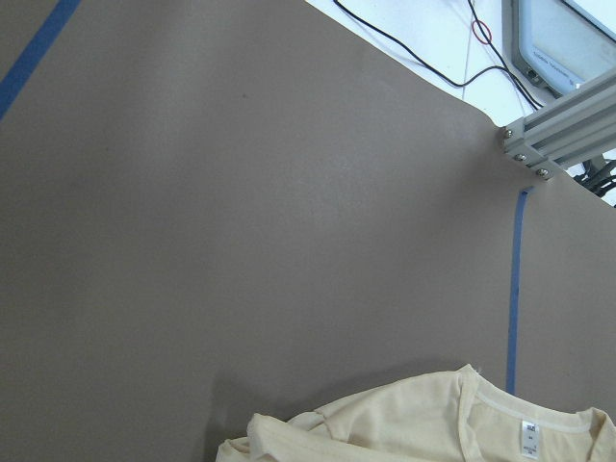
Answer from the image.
How much distance separates the camera from the surface at (387, 131) (m)? Approx. 0.375 m.
Can you tell how far the surface at (390, 38) is from the camera (m)? Approx. 0.574 m.
how far apart the surface at (245, 89) and the surface at (325, 109)
(in m) Approx. 0.066 m.
Range to the surface at (113, 139) (m)? Approx. 0.264 m.
Measured from the camera, is the surface at (325, 109) farther than the surface at (69, 75)? Write 1 for yes and 0 for no. 1
